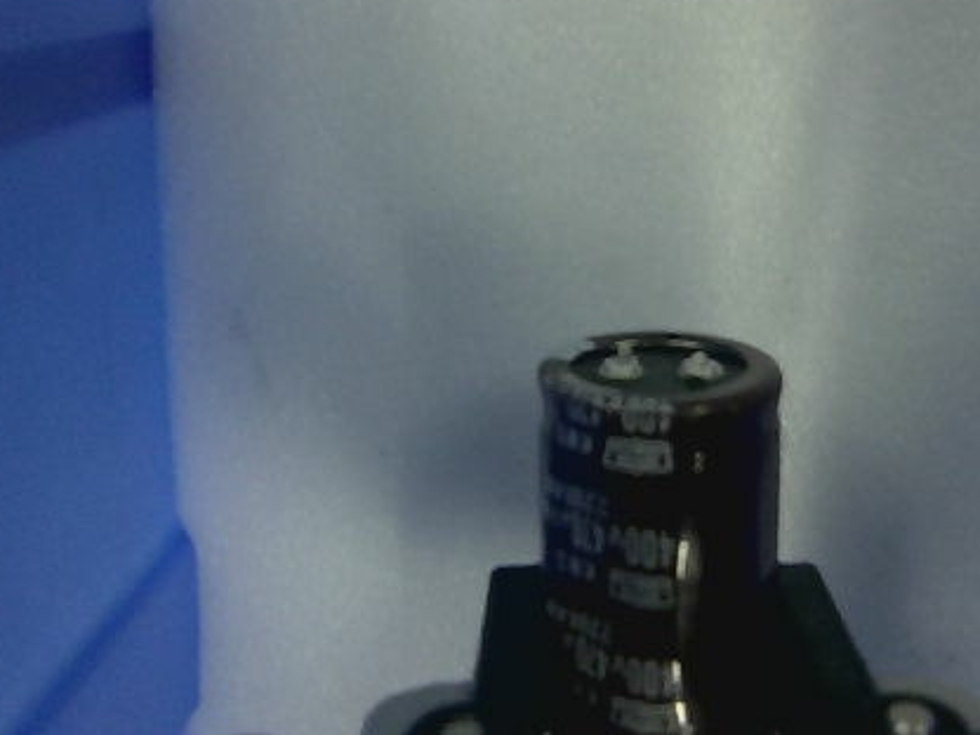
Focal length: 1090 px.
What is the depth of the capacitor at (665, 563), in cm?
13.2
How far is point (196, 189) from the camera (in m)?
0.17
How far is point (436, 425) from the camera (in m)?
0.18
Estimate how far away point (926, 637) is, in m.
0.19
